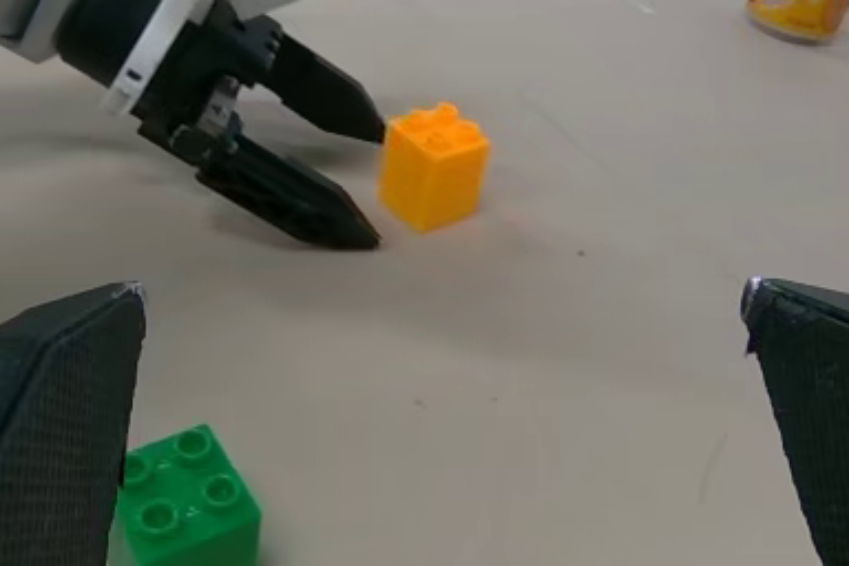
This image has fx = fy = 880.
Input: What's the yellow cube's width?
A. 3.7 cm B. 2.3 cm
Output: A. 3.7 cm
